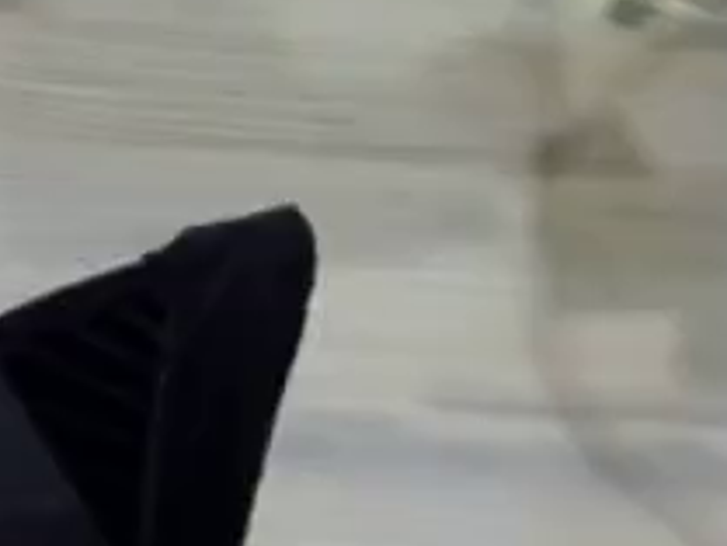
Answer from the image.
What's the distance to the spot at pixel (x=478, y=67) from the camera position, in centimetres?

45.7 cm

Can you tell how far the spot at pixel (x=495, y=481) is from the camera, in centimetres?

47.7 cm

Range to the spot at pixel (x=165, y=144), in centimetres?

48.6 cm

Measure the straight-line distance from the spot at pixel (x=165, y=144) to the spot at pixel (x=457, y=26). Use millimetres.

116 mm

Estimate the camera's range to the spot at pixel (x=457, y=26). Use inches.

18.0 in

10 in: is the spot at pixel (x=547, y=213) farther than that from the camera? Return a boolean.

true

